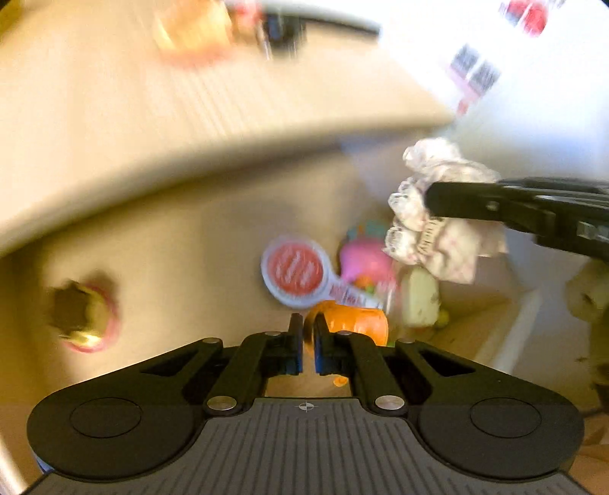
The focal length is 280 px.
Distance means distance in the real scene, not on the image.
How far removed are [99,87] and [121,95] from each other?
2.4 cm

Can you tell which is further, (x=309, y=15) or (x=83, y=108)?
(x=309, y=15)

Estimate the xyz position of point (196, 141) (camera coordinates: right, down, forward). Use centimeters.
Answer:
(-6.0, -6.1, 14.1)

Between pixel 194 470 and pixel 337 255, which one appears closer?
pixel 194 470

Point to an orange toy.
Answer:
(353,322)

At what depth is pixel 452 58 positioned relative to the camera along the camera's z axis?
23.7 cm

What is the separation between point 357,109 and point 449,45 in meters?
0.177

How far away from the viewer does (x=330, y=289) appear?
10.39 inches

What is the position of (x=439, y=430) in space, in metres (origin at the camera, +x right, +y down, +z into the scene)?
(0.030, 0.039, 0.049)

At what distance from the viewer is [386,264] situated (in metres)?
0.271

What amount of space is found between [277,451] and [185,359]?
4.7cm

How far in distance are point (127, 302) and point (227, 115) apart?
0.168 m

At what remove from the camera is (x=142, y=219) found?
0.760 ft

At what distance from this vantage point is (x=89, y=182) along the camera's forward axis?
0.361ft

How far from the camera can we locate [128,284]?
8.21 inches

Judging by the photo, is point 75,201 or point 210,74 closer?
point 75,201

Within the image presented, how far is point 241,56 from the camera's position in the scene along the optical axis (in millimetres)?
186

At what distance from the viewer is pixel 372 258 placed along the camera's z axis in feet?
0.889
